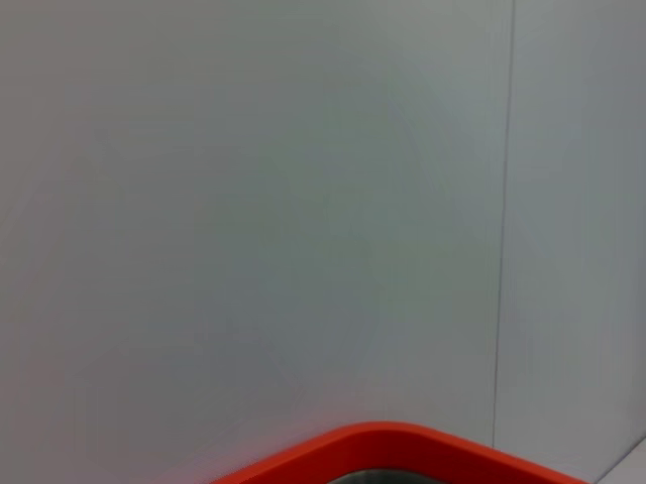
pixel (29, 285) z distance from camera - 0.221 meters
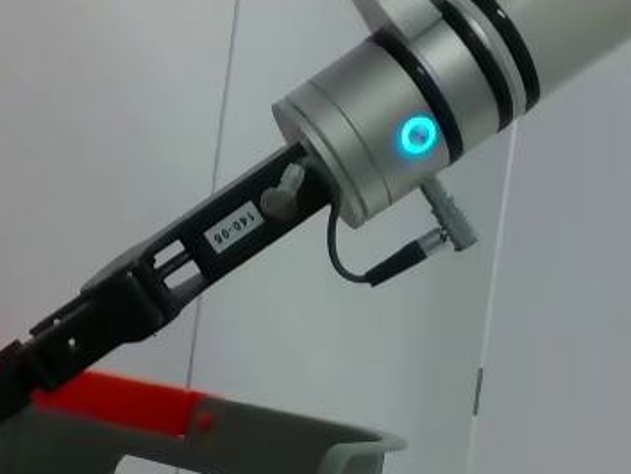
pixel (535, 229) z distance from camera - 0.993 meters
